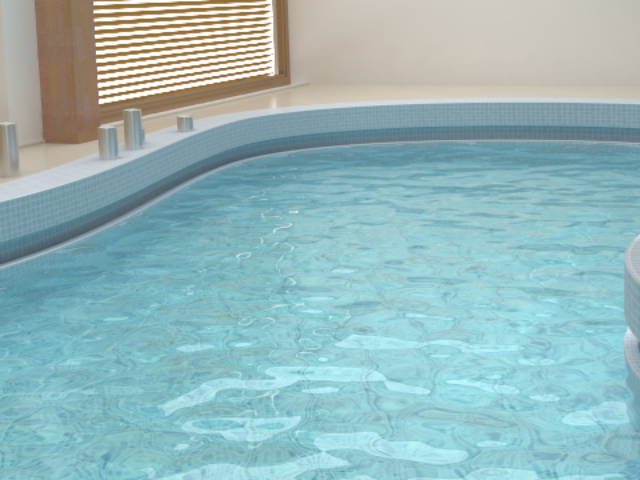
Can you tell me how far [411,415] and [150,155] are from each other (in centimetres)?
414

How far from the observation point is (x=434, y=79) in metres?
12.7

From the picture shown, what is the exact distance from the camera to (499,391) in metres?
3.96

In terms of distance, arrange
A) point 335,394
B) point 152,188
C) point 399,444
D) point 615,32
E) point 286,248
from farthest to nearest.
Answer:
point 615,32, point 152,188, point 286,248, point 335,394, point 399,444

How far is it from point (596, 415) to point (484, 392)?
1.33 feet

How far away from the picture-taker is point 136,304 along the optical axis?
5230 millimetres

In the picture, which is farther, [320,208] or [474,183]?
[474,183]

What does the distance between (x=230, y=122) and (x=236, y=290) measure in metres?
3.85

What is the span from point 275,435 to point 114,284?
2.13m

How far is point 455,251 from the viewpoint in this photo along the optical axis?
6007 mm

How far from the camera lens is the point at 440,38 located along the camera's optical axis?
1257 centimetres

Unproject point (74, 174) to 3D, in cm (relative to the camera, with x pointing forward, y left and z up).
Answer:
(674, 138, 38)

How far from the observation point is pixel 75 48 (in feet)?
28.1

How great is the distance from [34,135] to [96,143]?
0.45 m

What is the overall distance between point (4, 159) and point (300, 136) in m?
3.24

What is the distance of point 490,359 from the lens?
4290mm

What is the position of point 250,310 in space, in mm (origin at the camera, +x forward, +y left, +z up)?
(5073, 294, -294)

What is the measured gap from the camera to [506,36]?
12.3 meters

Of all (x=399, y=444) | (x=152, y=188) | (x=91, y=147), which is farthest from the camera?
(x=91, y=147)

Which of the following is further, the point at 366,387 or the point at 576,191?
the point at 576,191

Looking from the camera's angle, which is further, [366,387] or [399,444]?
[366,387]

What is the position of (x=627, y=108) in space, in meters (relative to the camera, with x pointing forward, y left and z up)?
(9.59, -2.54, 1.08)

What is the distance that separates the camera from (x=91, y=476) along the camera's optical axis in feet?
11.3
